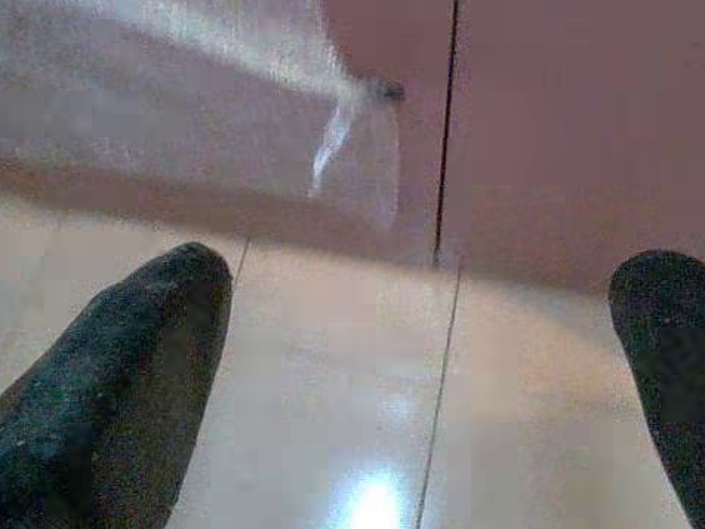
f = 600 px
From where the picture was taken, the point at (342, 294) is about 79.6 centimeters away.
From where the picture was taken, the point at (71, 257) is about 87.2 centimeters away.
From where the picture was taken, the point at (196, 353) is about 8.6 centimeters away.
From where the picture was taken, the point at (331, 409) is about 73.9 centimeters away.
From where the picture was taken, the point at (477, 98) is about 40.6 centimeters away.
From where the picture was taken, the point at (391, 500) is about 69.0 centimeters away.
